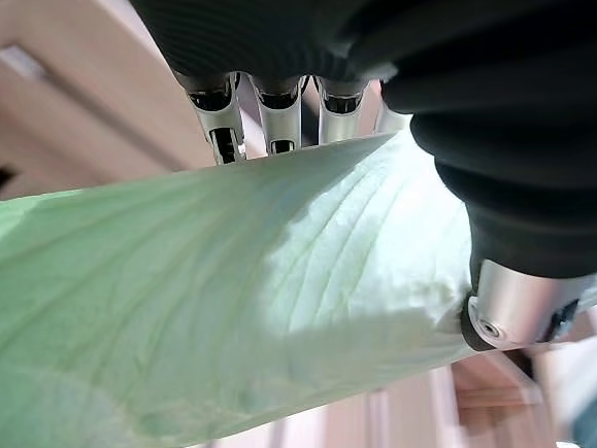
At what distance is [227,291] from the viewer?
0.106 m

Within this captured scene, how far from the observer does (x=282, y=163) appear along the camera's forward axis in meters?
0.126

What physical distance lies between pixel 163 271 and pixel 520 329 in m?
0.105

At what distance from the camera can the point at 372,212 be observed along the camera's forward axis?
119 mm

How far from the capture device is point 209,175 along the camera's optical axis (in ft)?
0.397

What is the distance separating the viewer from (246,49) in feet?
0.240

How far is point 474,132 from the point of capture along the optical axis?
0.188 feet

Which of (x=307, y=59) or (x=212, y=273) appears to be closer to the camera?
(x=307, y=59)

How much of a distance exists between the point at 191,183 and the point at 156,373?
6.3 cm

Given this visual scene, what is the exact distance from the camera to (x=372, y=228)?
11.6 cm

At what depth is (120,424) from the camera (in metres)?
0.087

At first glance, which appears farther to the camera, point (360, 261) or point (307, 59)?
point (360, 261)

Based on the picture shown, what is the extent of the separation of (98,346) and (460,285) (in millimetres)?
114

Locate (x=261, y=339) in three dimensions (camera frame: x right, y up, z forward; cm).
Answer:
(-1.2, -3.7, 10.0)

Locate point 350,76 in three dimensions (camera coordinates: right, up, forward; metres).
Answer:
(0.012, 0.033, 0.075)

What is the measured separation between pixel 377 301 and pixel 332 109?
0.259ft

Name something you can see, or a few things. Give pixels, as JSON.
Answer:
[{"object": "leaf", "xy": [233, 318]}]
